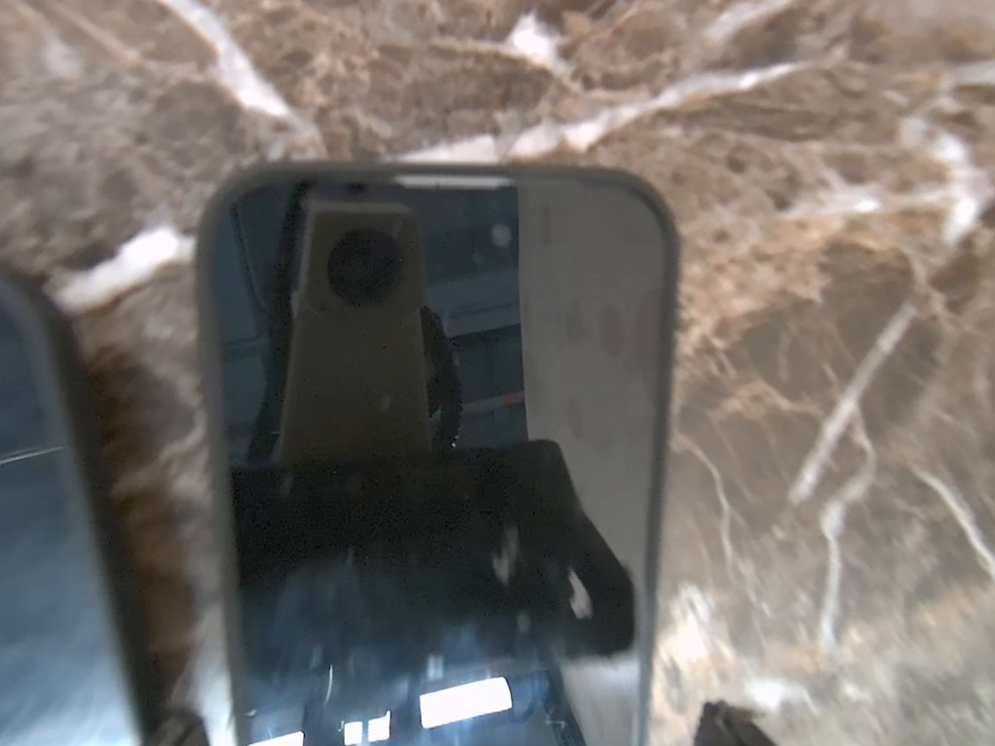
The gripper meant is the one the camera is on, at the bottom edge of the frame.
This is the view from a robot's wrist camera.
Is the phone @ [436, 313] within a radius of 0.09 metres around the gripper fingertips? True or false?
true
